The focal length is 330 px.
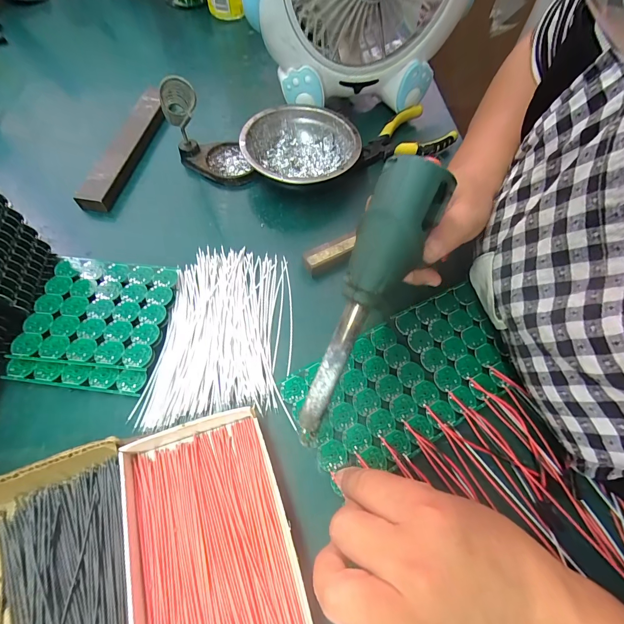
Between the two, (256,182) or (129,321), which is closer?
(129,321)

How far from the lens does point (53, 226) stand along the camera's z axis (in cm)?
105.7

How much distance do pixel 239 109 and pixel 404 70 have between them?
0.231 m

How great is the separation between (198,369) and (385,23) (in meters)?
0.400

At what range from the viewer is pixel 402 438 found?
24.5 cm

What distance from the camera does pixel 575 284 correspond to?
0.632ft

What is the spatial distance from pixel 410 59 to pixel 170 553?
509 millimetres

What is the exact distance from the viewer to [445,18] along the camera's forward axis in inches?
13.84

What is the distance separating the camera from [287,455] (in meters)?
0.250

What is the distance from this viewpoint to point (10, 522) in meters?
0.208

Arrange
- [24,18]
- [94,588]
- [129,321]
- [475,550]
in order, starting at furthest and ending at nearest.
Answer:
[24,18] > [129,321] > [94,588] > [475,550]

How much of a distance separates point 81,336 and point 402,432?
0.263 meters

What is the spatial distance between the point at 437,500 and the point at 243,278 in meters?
0.233

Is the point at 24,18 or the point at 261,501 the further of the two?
the point at 24,18

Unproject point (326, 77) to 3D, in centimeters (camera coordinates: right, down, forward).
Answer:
(1.6, -26.2, 36.8)

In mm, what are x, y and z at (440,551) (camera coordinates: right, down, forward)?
(58, 108, 148)

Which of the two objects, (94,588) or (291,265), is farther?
(291,265)

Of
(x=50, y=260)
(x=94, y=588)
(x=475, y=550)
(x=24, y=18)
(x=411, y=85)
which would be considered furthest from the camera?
(x=24, y=18)

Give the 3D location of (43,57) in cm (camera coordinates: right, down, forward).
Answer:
(-50.3, -47.7, 61.7)

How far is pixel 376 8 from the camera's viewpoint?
325mm

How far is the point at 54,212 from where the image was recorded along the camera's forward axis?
1016 millimetres

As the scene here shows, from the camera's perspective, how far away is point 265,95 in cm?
47.0

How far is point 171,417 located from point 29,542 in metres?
0.102
